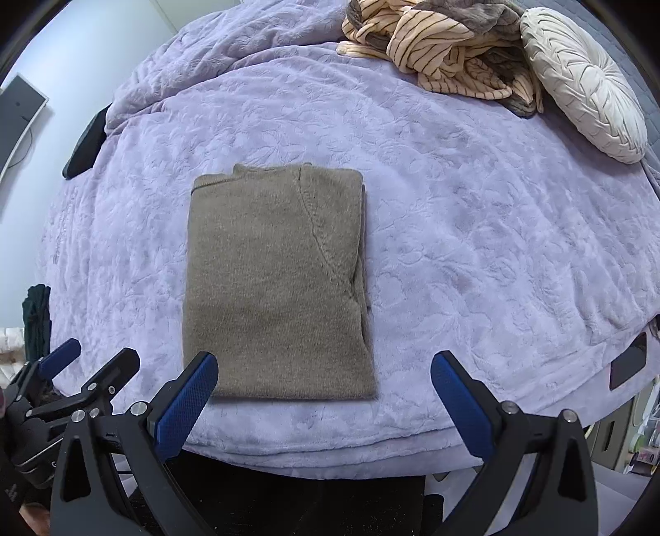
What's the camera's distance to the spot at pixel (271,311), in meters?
0.231 m
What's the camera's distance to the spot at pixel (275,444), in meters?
0.226 m
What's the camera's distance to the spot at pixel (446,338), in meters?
0.235 m
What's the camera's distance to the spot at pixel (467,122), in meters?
0.301 m
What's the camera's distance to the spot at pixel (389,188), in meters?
0.296 m
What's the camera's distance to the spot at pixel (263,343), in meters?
0.229 m
